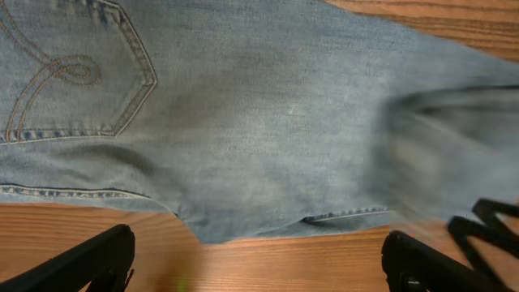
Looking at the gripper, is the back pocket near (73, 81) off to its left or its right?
left

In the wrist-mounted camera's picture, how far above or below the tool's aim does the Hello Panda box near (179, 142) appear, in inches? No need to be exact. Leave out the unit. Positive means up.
Hello Panda box not found

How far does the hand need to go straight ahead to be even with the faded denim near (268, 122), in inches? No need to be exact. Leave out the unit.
7

